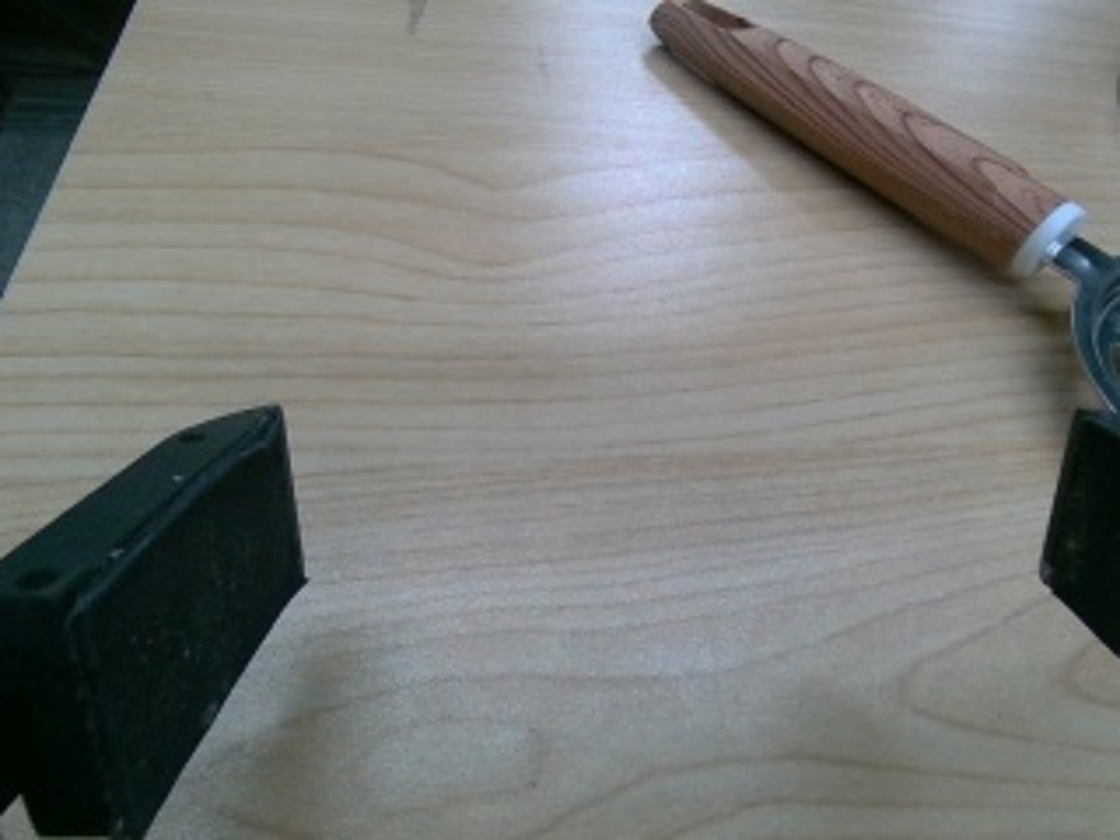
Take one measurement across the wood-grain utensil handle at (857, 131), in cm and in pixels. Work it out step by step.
Physical size ≈ 1.9 cm
Endpoints: (837, 164), (884, 90)
Size in the image = √((884 - 837)² + (164 - 90)²) = 88 px
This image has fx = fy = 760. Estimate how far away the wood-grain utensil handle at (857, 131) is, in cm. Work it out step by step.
Depth = focal length × physical size / size in the image = 760 × 1.9 / 88 = 16.4 cm
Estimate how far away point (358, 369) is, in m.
0.137
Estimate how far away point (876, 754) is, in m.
0.107
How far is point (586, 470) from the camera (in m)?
0.129
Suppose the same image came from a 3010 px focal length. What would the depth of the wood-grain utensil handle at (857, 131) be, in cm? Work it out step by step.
Depth = focal length × physical size / size in the image = 3010 × 1.9 / 88 = 65.0 cm
